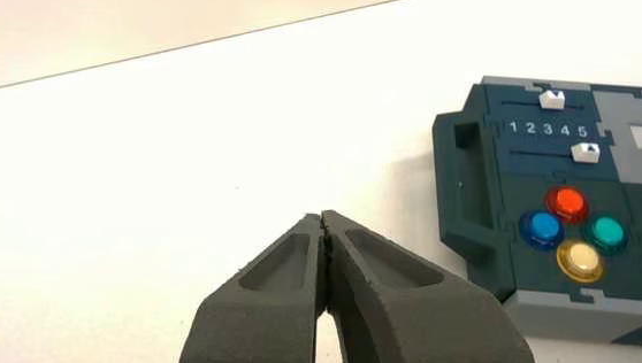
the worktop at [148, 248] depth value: 455 millimetres
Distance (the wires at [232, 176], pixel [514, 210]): wires not visible
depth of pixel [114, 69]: 564 millimetres
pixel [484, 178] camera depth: 427 millimetres
